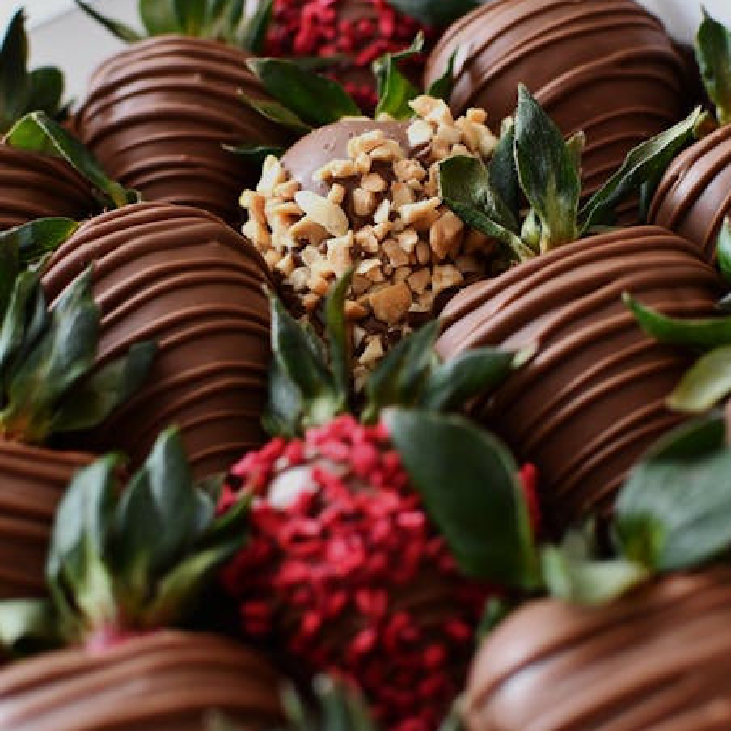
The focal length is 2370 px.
Q: The length of the green strawberry leaf at pixel [468, 494] is what (inches)? Just the number.
A: 1.0
Q: Tell me the distance from the viewpoint to the green strawberry leaf at pixel [468, 494]. Report lengths in inches. Just the number.
A: 10.8
Q: Kindly provide the distance between the strawberry with chopped nuts at pixel [371, 219] and the green strawberry leaf at pixel [468, 494]. Report lengths in inches. Just the number.
A: 2.9
Q: is the strawberry with chopped nuts at pixel [371, 219] thinner than 0.7 in across
True or false?
A: false
Q: The green strawberry leaf at pixel [468, 494] width (inches)? Just the number.
A: 0.5
